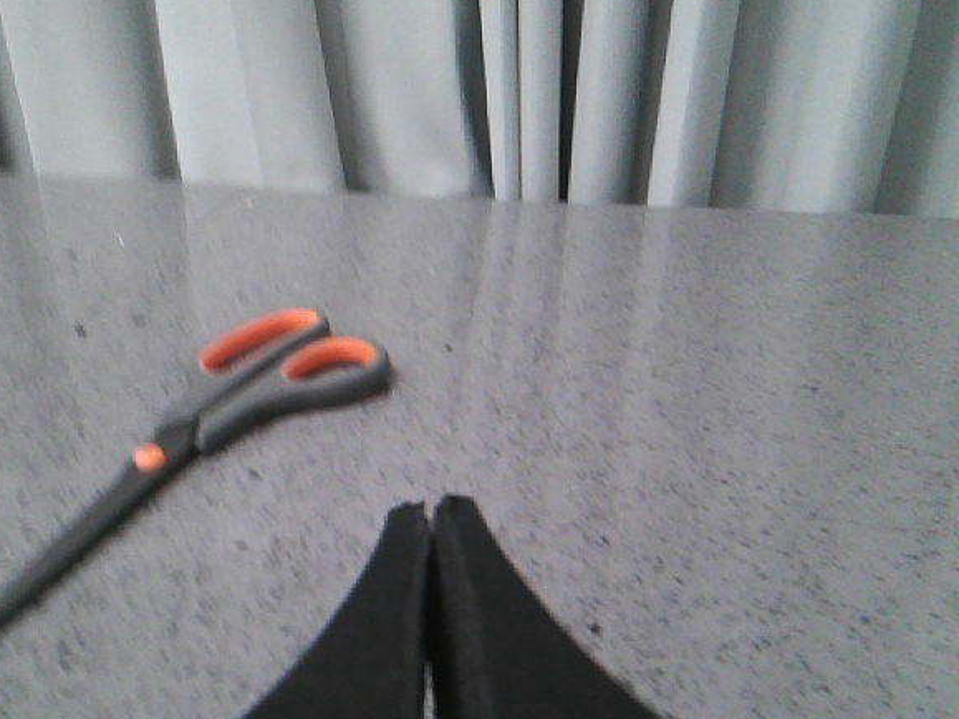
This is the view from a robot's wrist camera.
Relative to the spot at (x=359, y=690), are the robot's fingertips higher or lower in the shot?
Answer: The robot's fingertips are higher in the shot.
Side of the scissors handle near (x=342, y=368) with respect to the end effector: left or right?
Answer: Looks like left.
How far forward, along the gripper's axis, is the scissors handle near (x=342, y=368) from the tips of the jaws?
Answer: Estimated 233 millimetres.
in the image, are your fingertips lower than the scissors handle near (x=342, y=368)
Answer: Yes.
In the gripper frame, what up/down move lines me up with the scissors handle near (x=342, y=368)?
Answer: You'd move 66 millimetres down.
